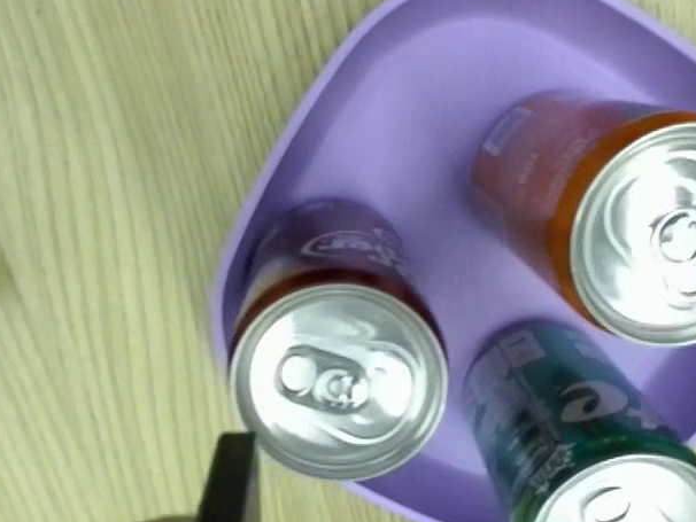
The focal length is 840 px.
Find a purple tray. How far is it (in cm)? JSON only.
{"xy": [500, 30], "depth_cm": 27.7}
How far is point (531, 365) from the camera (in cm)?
27.6
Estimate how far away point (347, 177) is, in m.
0.294
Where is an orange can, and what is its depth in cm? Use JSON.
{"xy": [643, 200], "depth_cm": 18.9}
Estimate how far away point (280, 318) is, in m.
0.205
